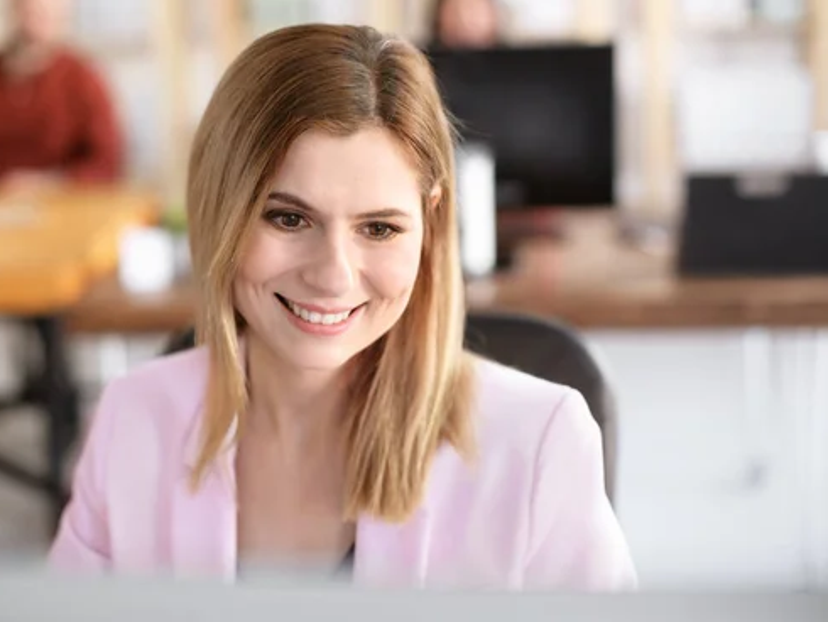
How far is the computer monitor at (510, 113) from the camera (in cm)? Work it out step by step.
Opposite edges: (427, 55), (613, 55)
Real size ≈ 27.3 cm
Size in pixels = 613 - 427 = 186 px
Focal length ≈ 1260 px
Depth = focal length * real size / size in pixels = 1260 * 27.3 / 186 = 184.9 cm
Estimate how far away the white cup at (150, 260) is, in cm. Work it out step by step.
Opposite edges: (146, 225), (146, 294)
Real size ≈ 10.3 cm
Size in pixels = 294 - 225 = 69 px
Depth = focal length * real size / size in pixels = 1260 * 10.3 / 69 = 188.1 cm
